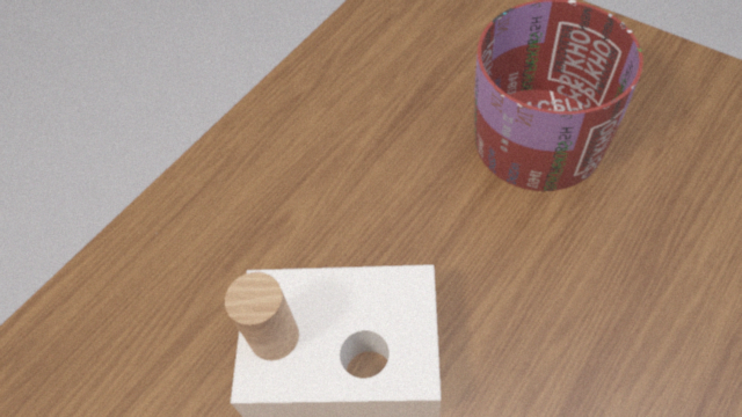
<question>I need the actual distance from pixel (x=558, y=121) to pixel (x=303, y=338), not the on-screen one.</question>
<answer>19.9 centimetres.</answer>
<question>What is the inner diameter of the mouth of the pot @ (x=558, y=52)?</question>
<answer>9.7 centimetres.</answer>
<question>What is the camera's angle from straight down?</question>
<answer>33°.</answer>
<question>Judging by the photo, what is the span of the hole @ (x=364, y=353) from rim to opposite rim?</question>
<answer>2.9 centimetres.</answer>
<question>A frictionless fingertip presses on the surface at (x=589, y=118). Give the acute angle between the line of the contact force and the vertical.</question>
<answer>90°.</answer>
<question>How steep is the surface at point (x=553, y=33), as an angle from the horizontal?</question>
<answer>89°.</answer>
